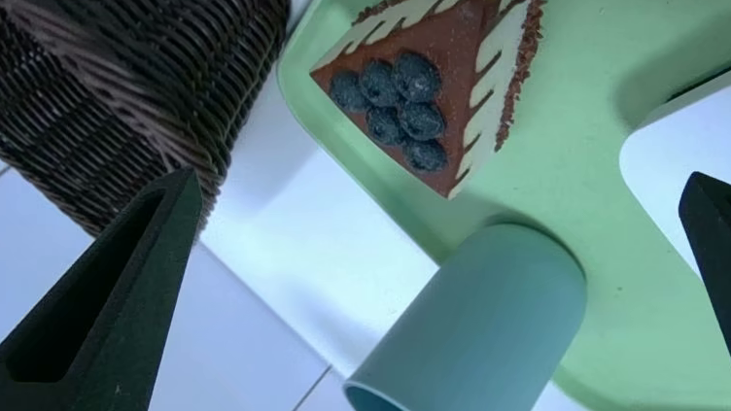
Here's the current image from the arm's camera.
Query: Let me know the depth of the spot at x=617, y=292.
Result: 278 millimeters
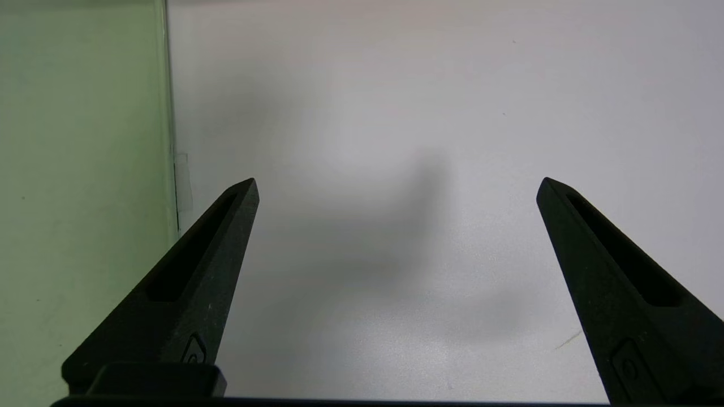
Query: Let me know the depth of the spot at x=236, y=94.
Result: 204 millimeters
